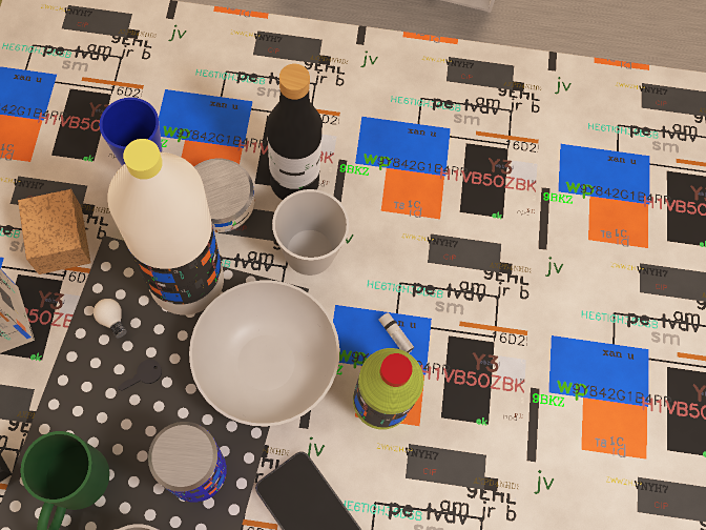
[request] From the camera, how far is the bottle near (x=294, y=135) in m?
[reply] roughly 0.898 m
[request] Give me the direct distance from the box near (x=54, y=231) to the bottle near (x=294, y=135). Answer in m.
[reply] roughly 0.298 m
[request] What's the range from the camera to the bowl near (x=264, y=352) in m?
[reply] roughly 0.970 m
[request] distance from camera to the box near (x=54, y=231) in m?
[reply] roughly 0.955 m
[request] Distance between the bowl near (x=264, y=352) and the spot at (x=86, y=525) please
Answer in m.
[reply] roughly 0.262 m
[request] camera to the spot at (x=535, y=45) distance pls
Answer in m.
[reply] roughly 2.213 m
